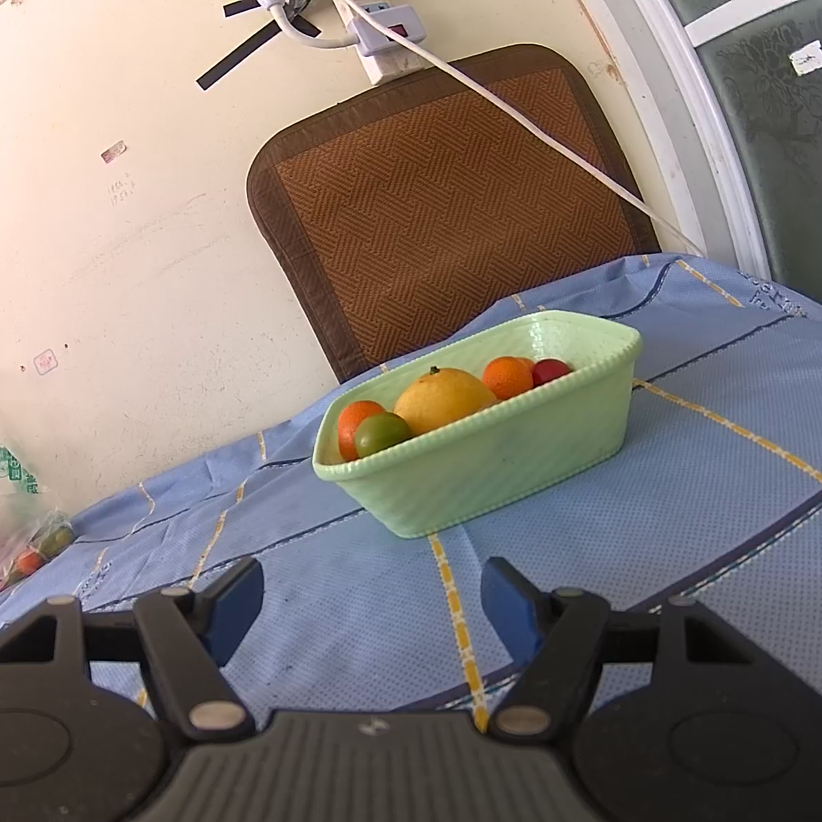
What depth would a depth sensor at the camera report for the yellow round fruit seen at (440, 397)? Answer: 25.7 centimeters
